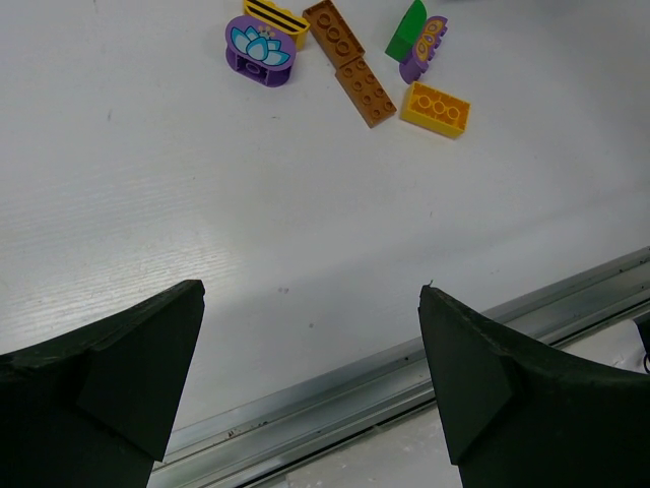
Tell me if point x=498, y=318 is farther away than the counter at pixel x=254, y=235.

yes

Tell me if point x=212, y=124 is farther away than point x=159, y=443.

yes

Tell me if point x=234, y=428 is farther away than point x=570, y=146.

no

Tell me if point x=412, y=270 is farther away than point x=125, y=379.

yes

